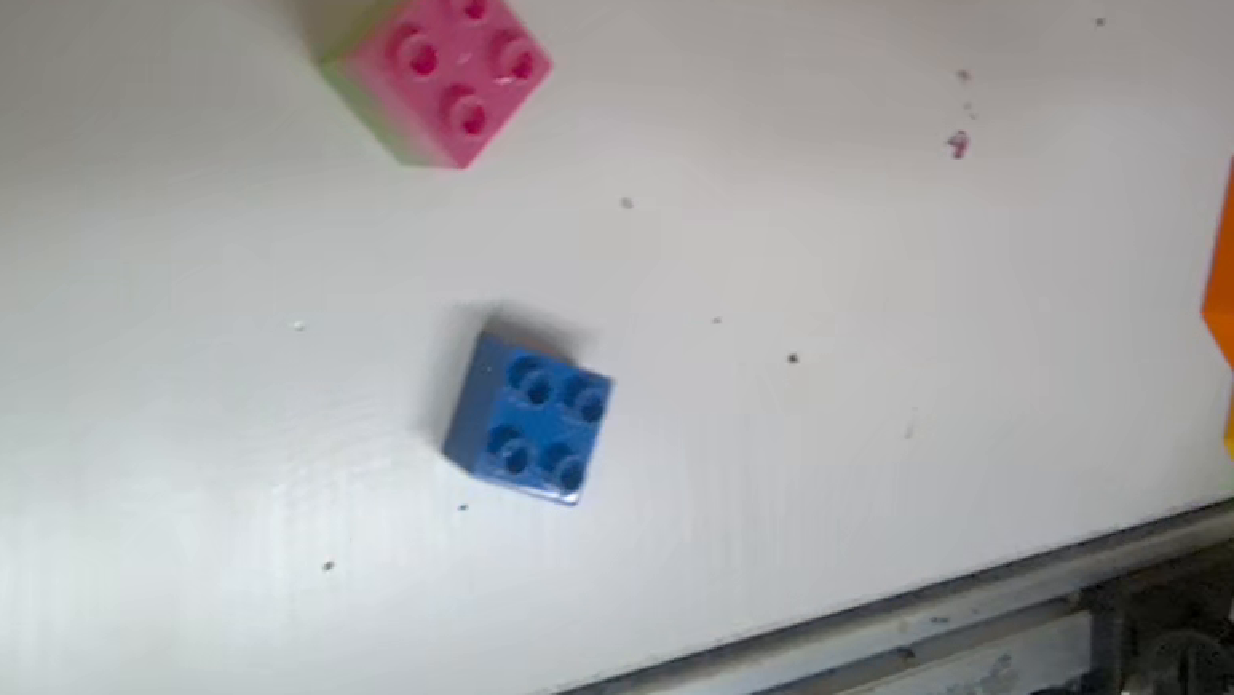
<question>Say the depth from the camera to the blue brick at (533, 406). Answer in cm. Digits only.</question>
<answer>25.5</answer>
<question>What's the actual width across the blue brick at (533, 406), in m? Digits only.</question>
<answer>0.035</answer>
